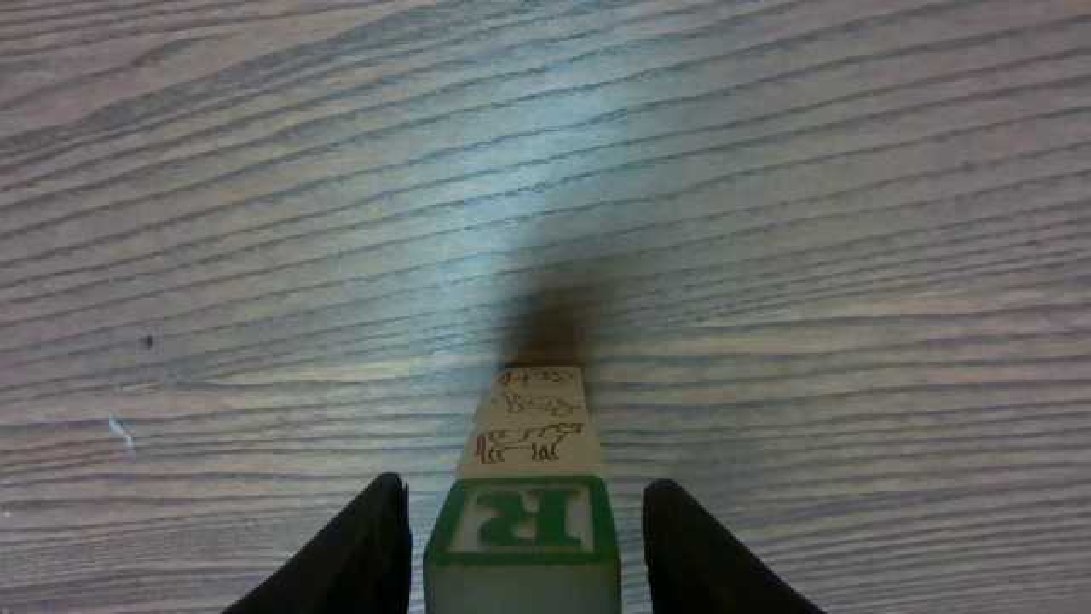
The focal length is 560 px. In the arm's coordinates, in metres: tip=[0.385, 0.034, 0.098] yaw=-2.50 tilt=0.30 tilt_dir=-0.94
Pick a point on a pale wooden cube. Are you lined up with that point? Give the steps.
Pale wooden cube: at (520, 555)
Spot straight below the gripper: (539, 507)
Offset right in the image ≈ -0.003 m
Offset up in the image ≈ 0.000 m
Image right, in the arm's axes = (cos(yaw), sin(yaw)) = (cos(-2.50), sin(-2.50)) = (-0.801, -0.598)
Image up, in the arm's axes = (-sin(yaw), cos(yaw)) = (0.598, -0.801)
Move = offset right × image right + offset up × image up = -0.003 × (-0.801, -0.598) + 0.000 × (0.598, -0.801) = (0.002, 0.002) m
Target = tip + move = (0.385, 0.034) + (0.002, 0.002) = (0.387, 0.036) m
Length of the move = √(0.002² + 0.002²) = 0.003 m
Lined up (within 0.02 m)? 0.003 < 0.02, so yes
